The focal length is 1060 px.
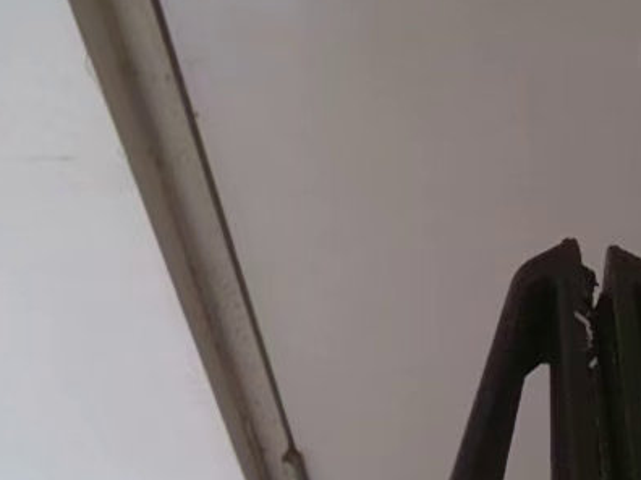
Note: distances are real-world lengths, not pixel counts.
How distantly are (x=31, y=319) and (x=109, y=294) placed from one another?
0.063 meters

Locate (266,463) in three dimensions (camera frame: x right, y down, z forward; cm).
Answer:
(-4.4, 18.1, 86.2)

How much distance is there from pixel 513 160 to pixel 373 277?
0.137 m

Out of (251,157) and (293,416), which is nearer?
(251,157)

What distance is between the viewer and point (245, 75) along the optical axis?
1.996 feet

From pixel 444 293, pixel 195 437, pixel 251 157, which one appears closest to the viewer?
pixel 251 157

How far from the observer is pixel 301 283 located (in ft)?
2.355

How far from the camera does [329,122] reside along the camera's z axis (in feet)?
2.044

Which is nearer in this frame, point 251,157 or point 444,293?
point 251,157

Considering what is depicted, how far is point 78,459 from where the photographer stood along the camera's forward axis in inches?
32.97

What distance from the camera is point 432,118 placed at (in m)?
0.611

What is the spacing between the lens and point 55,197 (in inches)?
25.54

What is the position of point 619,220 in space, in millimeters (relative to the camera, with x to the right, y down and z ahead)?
(186, -14, 642)

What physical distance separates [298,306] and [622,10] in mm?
305

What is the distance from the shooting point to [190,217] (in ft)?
2.263

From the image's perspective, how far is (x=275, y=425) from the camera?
83.1cm

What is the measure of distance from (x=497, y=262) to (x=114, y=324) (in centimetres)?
25.6

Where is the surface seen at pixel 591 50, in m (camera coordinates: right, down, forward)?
(0.147, -0.104, 0.566)

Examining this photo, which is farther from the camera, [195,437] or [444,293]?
[195,437]

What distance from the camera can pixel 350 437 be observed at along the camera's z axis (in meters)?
0.830

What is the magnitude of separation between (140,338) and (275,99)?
0.677 ft

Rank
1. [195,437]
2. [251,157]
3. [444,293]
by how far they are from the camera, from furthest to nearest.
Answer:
[195,437] → [444,293] → [251,157]

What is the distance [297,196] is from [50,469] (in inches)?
13.28
